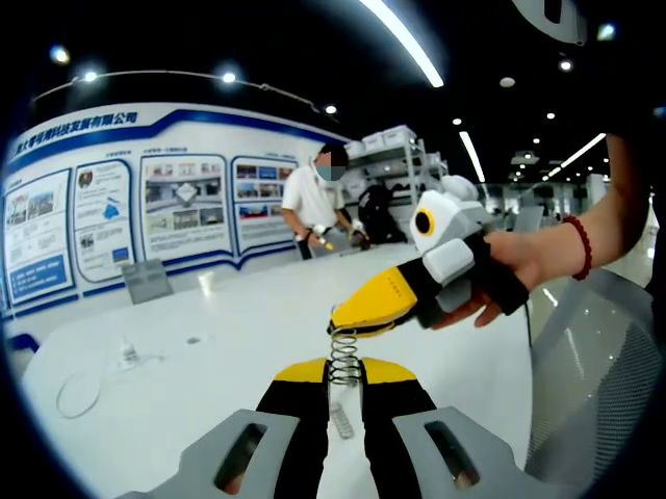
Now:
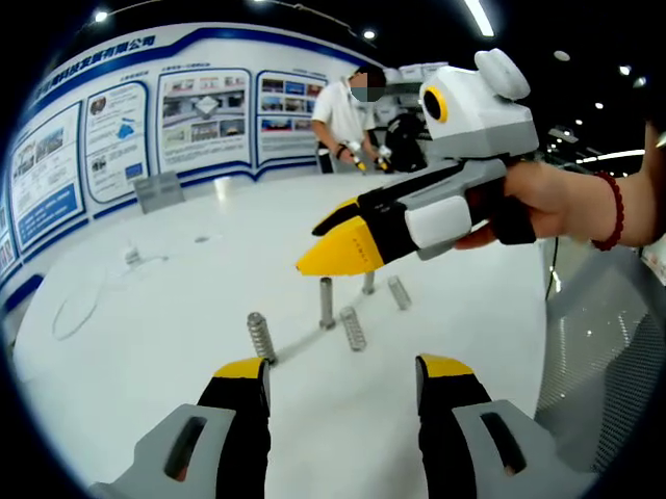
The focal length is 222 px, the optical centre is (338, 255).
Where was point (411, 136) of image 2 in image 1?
[383, 207]
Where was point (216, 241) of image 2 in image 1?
[207, 341]
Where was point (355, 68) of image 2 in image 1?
[320, 146]
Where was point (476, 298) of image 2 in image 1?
[455, 368]
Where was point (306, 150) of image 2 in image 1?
[283, 235]
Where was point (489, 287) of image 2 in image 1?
[468, 353]
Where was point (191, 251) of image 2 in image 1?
[185, 352]
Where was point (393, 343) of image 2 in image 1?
hidden
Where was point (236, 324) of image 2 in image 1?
hidden
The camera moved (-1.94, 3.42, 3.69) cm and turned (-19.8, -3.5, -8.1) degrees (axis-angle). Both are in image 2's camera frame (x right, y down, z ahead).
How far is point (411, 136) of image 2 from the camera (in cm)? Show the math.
Match in image 1: (383, 207)
Lens distortion: too large to triangulate
Depth by eye ≈ 205.4 cm
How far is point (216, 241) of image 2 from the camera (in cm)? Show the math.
Match in image 1: (207, 341)
Lens distortion: too large to triangulate
Depth by eye ≈ 41.5 cm
